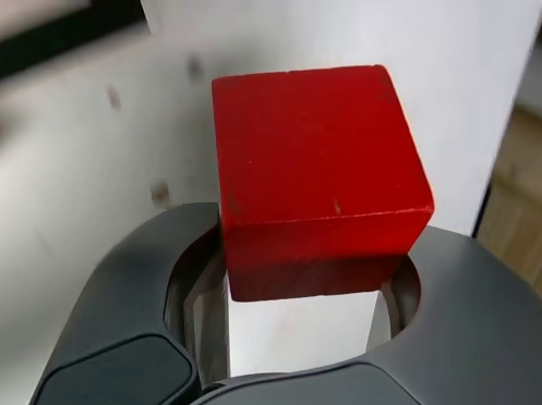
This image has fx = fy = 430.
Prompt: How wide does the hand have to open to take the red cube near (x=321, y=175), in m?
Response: 0.039 meters

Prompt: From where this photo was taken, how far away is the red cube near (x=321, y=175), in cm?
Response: 8.2 centimeters

